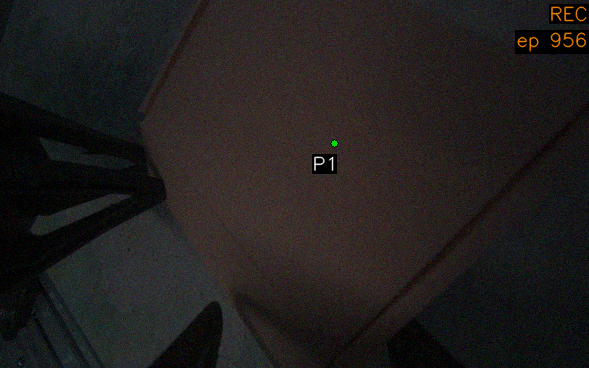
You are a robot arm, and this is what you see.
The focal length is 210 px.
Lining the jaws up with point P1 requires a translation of 1.4 cm right and 6.9 cm up.
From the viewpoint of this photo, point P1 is 7.4 cm away.
